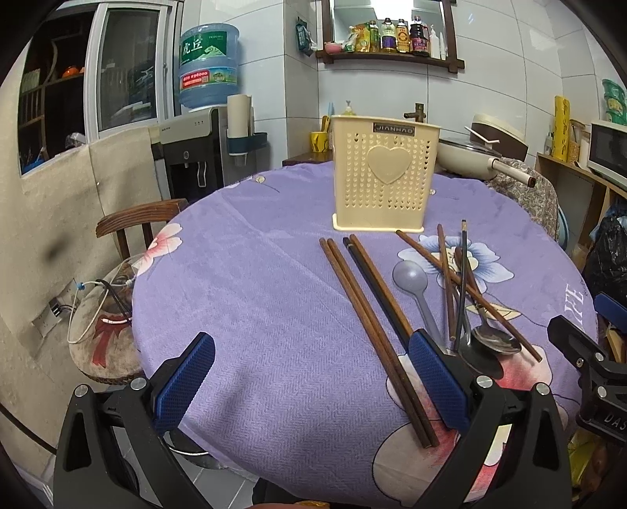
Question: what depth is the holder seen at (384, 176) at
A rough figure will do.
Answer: It's about 11 inches away.

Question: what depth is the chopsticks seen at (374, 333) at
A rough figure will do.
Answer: It's about 7 inches away.

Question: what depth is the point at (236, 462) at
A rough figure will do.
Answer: It's about 4 inches away.

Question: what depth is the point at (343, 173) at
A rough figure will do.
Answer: It's about 11 inches away.

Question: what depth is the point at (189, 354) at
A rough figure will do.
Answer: It's about 3 inches away.

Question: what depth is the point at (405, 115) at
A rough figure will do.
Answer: It's about 35 inches away.

